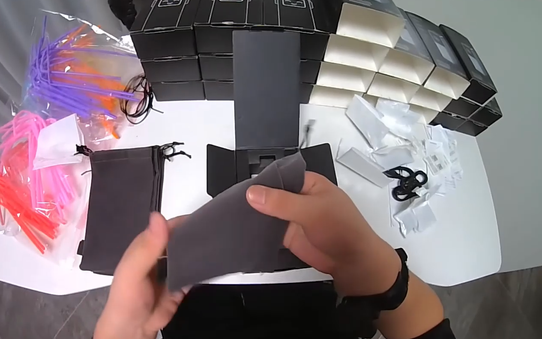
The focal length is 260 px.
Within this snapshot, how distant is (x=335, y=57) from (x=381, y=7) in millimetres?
127

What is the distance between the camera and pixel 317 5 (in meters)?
0.380

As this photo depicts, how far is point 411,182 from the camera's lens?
458mm

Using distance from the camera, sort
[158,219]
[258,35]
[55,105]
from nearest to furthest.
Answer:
[158,219]
[258,35]
[55,105]

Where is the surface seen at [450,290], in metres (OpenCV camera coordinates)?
(1.016, 0.627, 1.100)

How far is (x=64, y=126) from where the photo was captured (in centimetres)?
36.1

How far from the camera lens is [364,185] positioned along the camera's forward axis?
1.520 ft

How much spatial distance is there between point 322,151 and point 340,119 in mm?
155

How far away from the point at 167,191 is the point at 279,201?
0.277 meters

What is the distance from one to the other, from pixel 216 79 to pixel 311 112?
0.190m

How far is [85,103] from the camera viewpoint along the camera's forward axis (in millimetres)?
389

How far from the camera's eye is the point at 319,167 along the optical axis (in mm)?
377

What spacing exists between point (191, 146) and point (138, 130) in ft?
0.375

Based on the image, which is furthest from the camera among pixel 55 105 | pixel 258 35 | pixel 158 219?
pixel 55 105

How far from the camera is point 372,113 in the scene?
45.3 cm

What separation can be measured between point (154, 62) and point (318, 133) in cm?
31.9

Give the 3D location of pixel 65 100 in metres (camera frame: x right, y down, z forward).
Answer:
(-0.386, -0.148, 0.381)

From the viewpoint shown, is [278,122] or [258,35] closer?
[258,35]

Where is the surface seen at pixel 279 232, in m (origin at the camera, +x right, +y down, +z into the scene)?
(0.008, 0.061, 0.249)

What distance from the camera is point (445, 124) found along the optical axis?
0.543 metres

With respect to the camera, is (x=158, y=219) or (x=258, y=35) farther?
(x=258, y=35)

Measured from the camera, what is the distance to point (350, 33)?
0.357 m
